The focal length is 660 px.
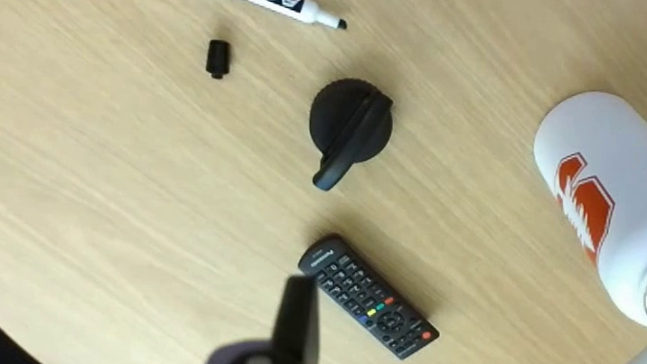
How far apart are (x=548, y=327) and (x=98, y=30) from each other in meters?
0.497

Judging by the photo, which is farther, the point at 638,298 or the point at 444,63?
the point at 444,63

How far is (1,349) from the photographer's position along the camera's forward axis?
0.852 metres

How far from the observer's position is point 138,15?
525 mm

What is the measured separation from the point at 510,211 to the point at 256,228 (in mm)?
232

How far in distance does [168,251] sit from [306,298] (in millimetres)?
503

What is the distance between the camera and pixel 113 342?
0.676 meters

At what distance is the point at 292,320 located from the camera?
13.2 centimetres

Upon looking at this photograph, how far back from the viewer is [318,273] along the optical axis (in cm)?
60.1

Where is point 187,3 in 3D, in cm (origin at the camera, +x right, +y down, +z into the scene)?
(-10.2, -13.4, 51.9)

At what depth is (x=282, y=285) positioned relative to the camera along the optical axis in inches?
25.18

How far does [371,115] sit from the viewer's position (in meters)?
0.500

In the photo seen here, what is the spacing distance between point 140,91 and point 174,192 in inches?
3.67

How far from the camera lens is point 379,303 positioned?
615 mm

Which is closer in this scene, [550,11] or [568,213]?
[568,213]

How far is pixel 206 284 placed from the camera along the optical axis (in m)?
0.640

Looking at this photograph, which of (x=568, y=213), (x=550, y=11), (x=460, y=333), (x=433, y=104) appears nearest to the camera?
(x=568, y=213)

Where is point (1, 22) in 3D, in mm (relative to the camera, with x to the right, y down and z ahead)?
(-242, -120, 530)

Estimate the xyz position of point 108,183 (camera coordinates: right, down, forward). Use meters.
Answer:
(-0.186, 0.003, 0.593)

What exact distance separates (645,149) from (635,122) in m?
0.055

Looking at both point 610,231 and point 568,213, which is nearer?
point 610,231

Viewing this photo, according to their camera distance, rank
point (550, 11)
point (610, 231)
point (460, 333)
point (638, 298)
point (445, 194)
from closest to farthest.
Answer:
point (638, 298)
point (610, 231)
point (550, 11)
point (445, 194)
point (460, 333)

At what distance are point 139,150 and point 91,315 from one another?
19.2 centimetres
